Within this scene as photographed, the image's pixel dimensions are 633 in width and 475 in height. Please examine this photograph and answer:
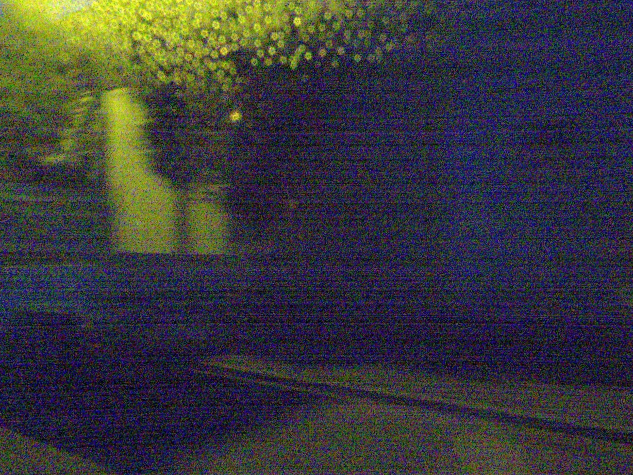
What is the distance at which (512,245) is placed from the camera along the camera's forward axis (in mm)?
8465

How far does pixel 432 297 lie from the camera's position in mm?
9131

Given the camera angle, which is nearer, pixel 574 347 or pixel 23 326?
pixel 23 326

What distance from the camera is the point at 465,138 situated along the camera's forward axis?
8954 millimetres

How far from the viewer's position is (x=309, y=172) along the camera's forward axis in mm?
9575

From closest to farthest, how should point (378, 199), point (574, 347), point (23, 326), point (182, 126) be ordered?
1. point (23, 326)
2. point (574, 347)
3. point (182, 126)
4. point (378, 199)

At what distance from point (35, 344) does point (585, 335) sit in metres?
7.18

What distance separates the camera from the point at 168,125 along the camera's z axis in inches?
353

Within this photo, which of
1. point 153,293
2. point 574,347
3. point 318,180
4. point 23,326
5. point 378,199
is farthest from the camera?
point 318,180

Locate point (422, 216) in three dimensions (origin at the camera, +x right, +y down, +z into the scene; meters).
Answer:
(1.98, -0.37, 9.30)

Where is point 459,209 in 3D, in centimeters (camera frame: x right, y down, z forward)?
(256, -49, 901)

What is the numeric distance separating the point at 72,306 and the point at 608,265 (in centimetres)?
734

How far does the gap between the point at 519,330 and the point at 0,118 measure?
13.6 meters

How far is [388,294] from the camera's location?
32.1ft

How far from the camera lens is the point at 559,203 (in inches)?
316

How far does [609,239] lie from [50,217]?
8188 mm

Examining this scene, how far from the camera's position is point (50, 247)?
23.0 ft

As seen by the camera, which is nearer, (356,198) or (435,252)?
(435,252)

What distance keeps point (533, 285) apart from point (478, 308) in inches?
39.6

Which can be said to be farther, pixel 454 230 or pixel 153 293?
pixel 454 230

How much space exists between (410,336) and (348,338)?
0.99 m

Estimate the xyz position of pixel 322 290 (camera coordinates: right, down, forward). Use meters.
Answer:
(0.14, 1.08, 10.69)

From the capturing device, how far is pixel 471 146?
886 centimetres
